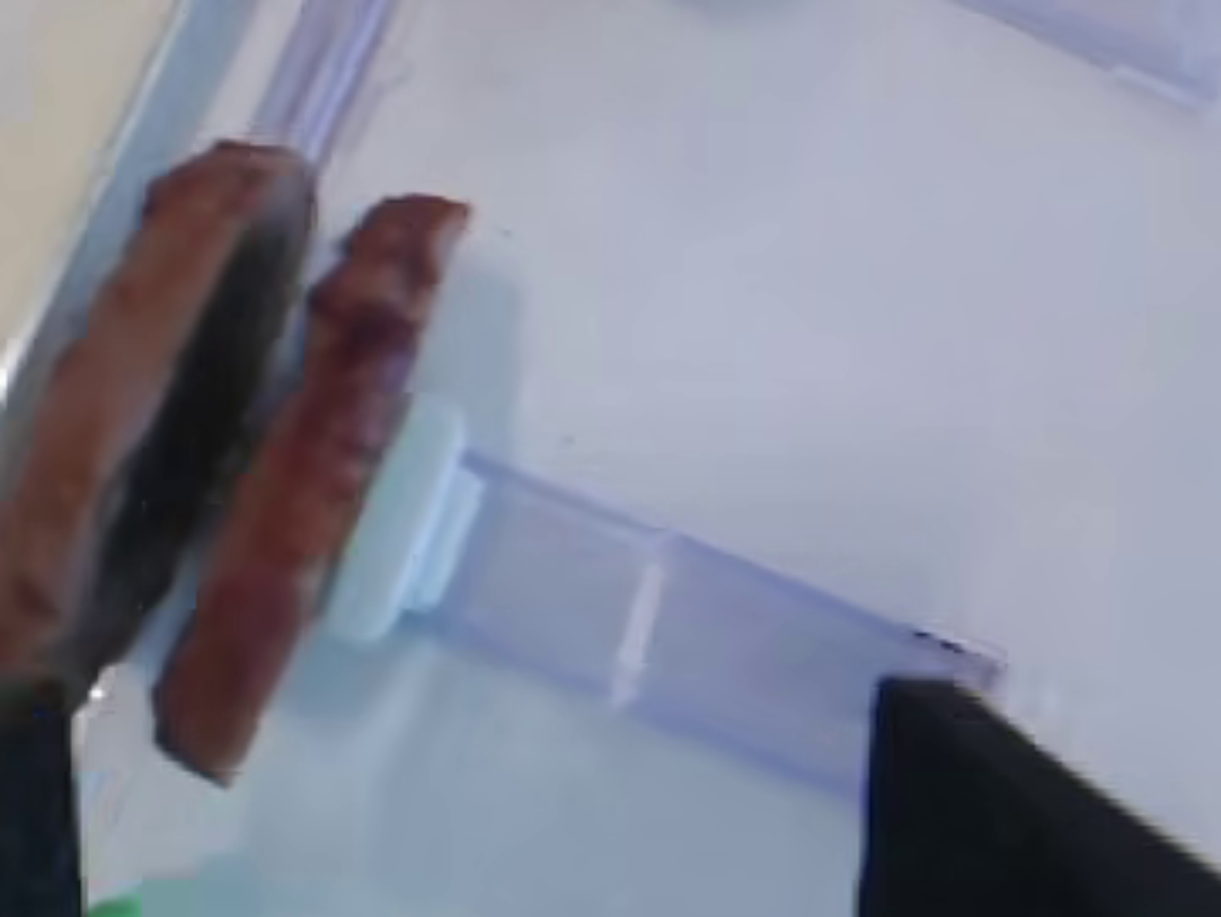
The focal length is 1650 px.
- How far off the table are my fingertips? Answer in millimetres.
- 175 mm.
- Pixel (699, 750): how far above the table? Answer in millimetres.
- 0 mm.
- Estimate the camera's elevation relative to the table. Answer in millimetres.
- 298 mm.
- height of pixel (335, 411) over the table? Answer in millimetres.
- 94 mm.
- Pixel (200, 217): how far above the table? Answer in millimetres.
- 88 mm.
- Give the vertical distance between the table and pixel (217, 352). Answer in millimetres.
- 85 mm.
